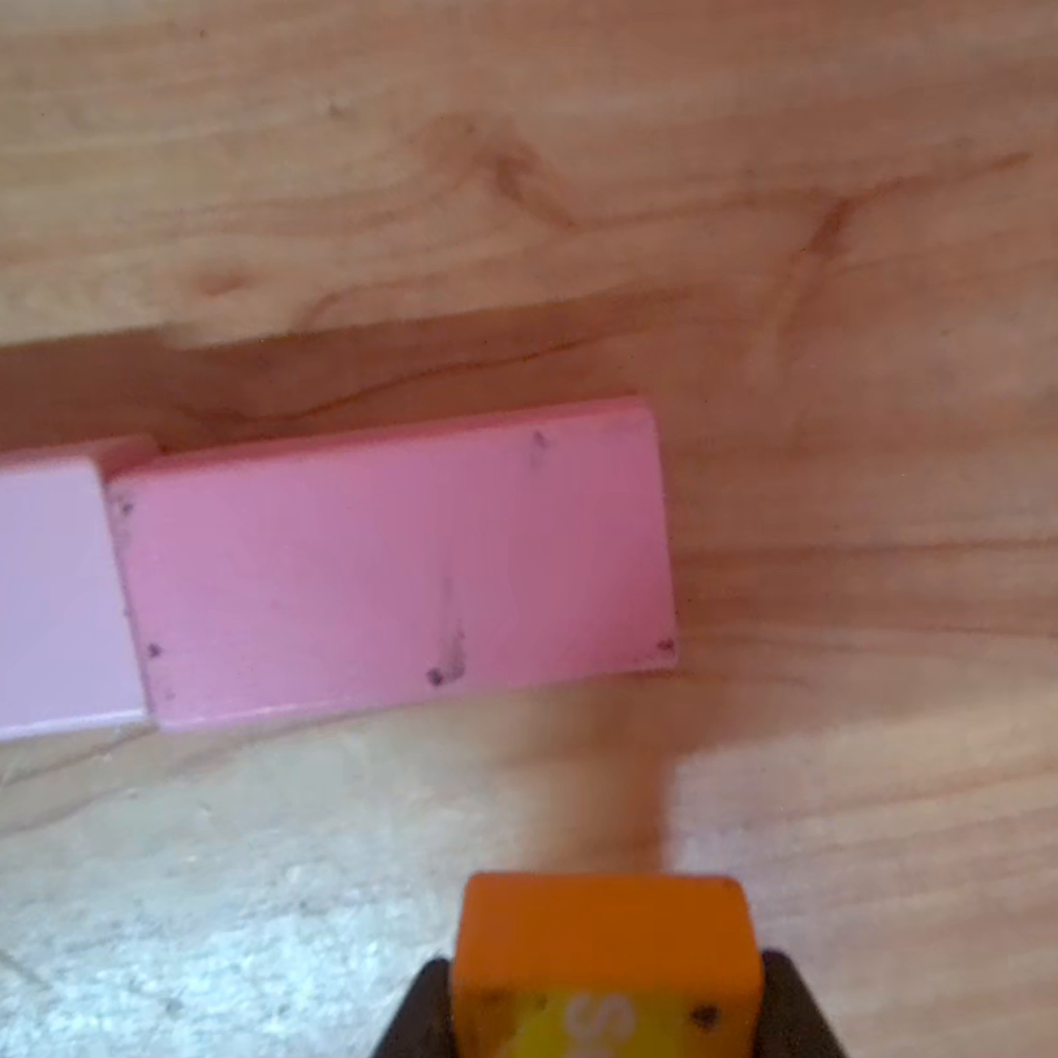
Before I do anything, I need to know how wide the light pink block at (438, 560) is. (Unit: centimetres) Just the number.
2.9
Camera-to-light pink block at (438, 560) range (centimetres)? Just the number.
9.9
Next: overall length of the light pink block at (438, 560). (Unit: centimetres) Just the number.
6.0
